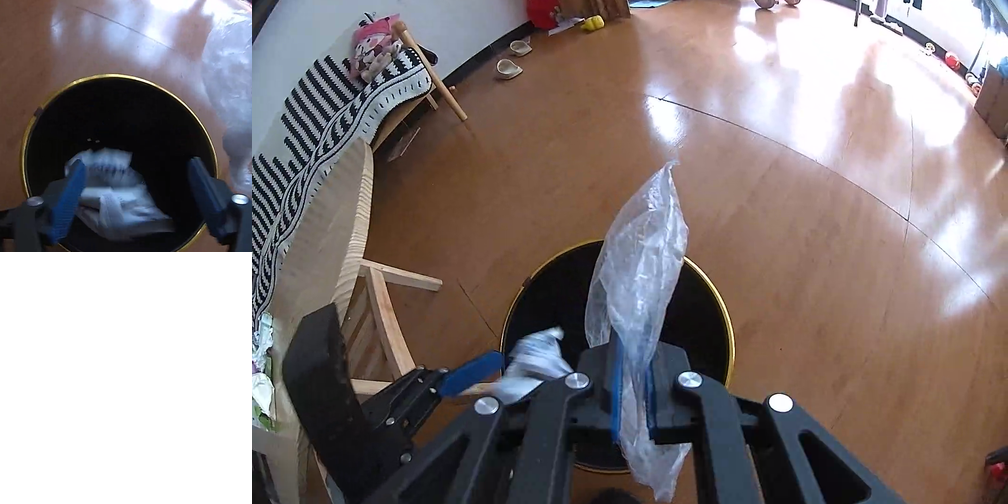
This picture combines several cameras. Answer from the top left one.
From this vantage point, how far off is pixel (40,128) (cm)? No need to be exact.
about 22 cm
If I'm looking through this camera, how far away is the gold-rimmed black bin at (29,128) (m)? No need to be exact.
about 0.20 m
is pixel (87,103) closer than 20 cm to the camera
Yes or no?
no
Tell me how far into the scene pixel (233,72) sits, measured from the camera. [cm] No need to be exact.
about 12 cm
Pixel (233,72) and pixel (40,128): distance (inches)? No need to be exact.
about 8 in
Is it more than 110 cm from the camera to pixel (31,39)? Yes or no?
no
